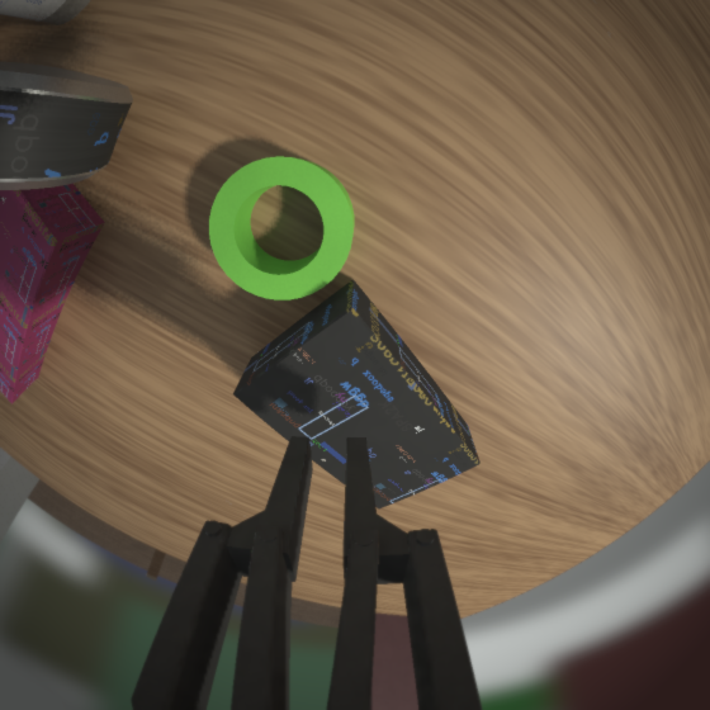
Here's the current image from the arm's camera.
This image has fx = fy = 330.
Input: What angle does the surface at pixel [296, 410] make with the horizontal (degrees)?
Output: 0
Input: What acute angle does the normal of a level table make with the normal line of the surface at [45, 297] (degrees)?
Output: 90
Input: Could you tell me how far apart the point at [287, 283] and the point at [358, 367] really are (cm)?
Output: 4.0
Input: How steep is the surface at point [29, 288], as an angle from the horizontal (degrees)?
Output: 1
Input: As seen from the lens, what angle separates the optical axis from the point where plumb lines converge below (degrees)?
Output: 32
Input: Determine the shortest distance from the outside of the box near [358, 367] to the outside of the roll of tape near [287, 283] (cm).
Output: 0.9
